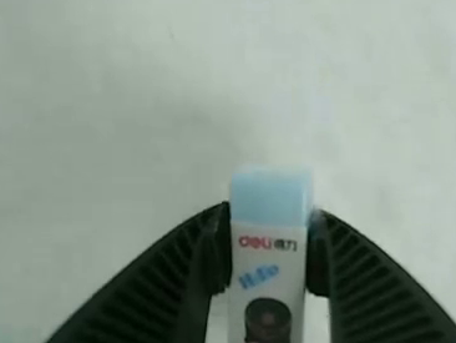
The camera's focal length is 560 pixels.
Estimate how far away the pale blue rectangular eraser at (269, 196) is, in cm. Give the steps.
Actual span ~ 1.9 cm
Edges: (231, 194), (312, 200)
Apparent span = sqrt((312 - 231)**2 + (200 - 194)**2) = 81 px
Distance from the camera = focal length * actual span / apparent span = 560 * 1.9 / 81 = 13.1 cm
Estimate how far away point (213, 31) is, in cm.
16.6
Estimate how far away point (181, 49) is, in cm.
16.7
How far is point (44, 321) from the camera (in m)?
0.19
